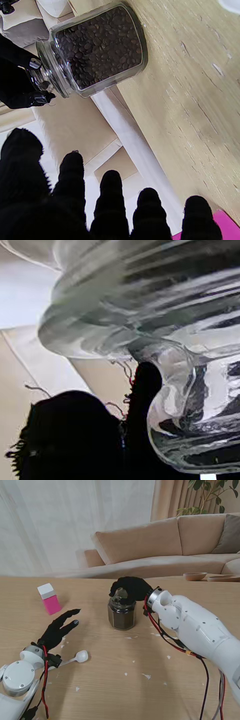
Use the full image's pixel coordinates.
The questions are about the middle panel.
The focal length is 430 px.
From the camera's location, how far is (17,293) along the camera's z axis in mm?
435

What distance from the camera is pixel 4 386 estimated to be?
0.410 meters

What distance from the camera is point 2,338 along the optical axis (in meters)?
0.424

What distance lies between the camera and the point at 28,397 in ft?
1.357

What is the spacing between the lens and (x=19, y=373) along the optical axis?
417 mm

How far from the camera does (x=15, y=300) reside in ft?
1.420
